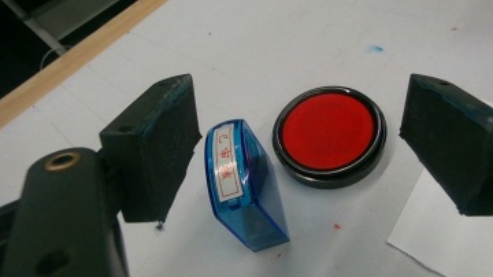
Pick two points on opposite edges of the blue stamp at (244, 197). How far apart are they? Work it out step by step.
Real span ≈ 6.9 cm
Opposite edges: (226, 122), (258, 250)
Apparent span = √((258 - 226)² + (250 - 122)²) = 132 px
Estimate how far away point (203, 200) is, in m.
0.186
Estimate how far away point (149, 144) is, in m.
0.075
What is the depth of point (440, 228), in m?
0.146
